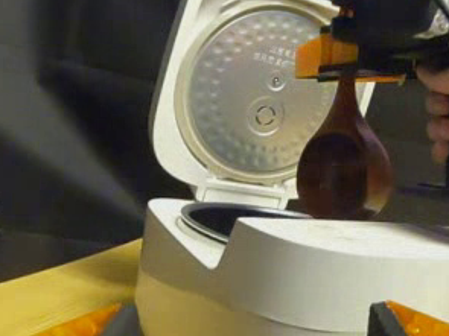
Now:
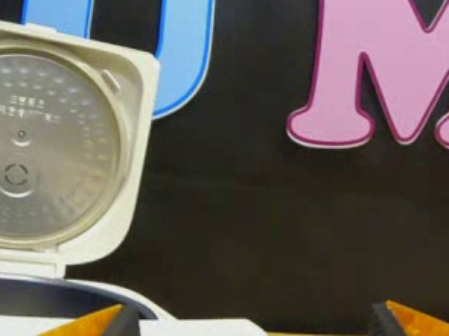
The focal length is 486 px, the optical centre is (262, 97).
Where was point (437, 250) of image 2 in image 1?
out of view
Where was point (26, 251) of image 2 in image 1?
[259, 185]
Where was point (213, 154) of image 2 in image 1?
[387, 114]
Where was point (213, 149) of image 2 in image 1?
[388, 110]
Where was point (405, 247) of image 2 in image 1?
out of view
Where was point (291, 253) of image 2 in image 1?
[436, 206]
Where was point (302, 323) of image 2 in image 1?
hidden
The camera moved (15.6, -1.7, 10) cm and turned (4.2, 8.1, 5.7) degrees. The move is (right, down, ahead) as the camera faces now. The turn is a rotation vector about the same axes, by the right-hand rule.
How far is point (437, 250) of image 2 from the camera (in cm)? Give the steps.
Match in image 1: out of view, so can't triangulate
Estimated depth ~ 63.9 cm
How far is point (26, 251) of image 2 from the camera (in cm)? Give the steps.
Match in image 1: (259, 185)
Lens distortion: too large to triangulate
Estimated depth ~ 39.8 cm
